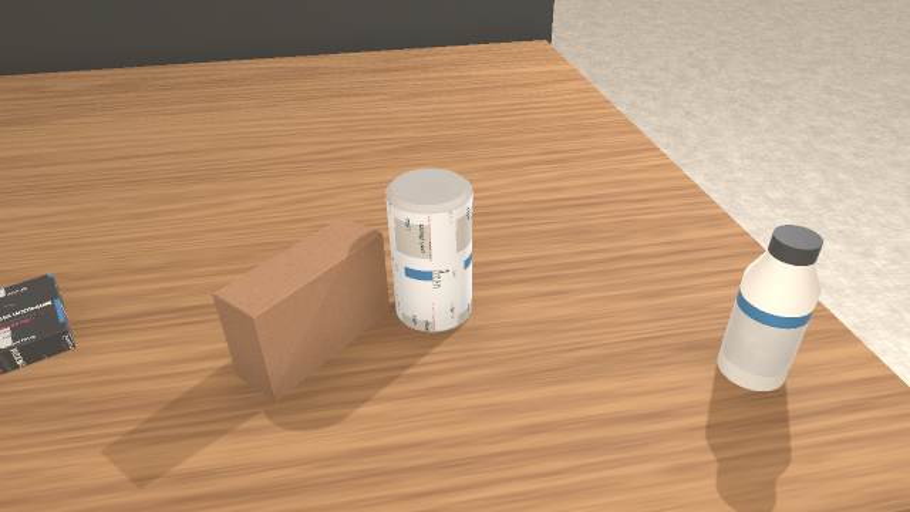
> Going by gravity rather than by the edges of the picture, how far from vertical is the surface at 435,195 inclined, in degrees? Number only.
90
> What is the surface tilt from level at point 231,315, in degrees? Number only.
89
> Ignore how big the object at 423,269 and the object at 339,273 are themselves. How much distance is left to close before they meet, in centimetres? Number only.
0.5
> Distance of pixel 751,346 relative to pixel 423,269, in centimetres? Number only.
24.3
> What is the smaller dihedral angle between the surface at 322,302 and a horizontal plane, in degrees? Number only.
90
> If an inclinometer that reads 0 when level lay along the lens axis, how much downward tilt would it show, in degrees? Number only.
35
